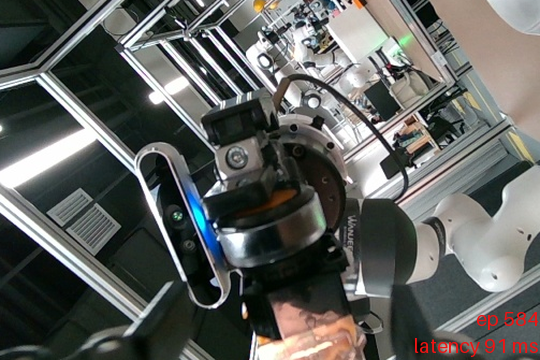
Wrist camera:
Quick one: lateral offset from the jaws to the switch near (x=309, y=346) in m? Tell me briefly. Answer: Should be 0.005 metres to the right.
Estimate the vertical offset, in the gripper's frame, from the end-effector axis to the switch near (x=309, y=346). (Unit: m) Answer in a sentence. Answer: Nudge it 0.069 metres down.
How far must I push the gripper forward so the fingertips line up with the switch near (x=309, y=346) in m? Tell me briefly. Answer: Approximately 0.078 metres.
